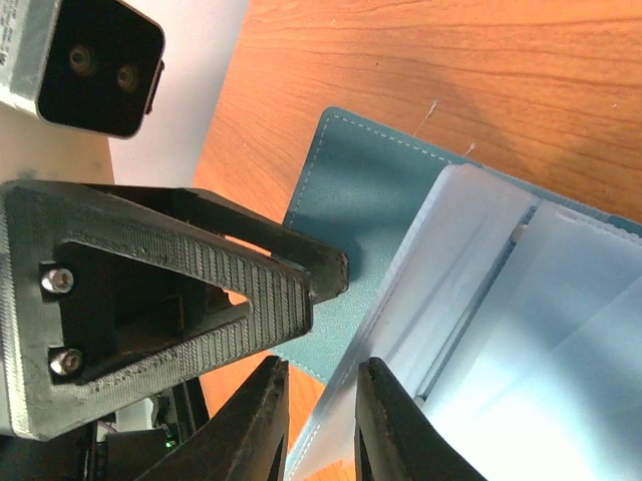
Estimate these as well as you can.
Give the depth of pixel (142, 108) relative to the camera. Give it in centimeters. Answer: 14.8 cm from the camera.
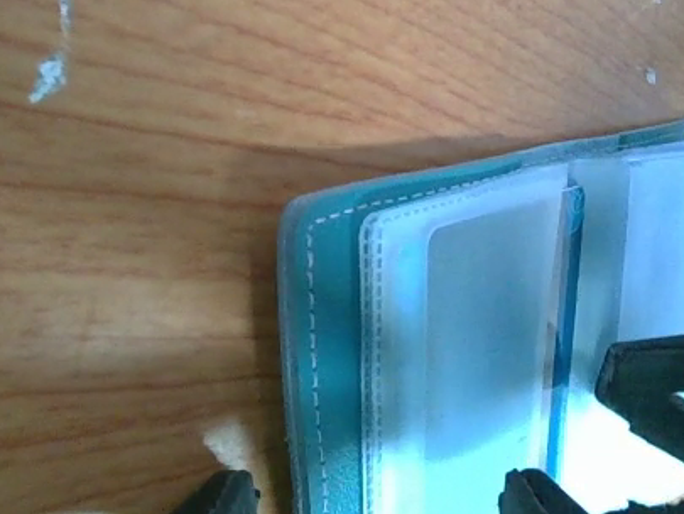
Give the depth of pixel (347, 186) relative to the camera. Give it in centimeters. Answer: 9.3 cm from the camera.
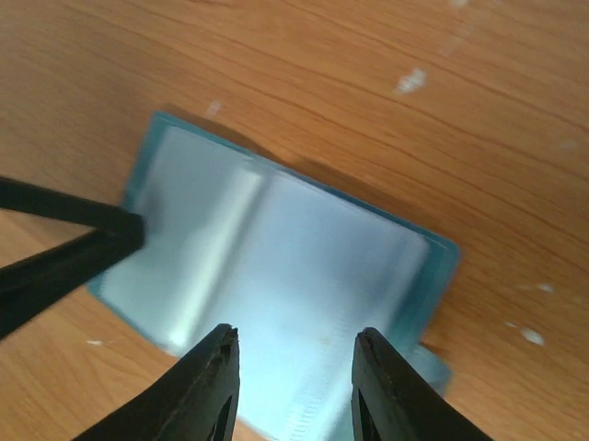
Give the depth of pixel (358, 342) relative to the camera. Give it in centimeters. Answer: 8.8 cm from the camera.
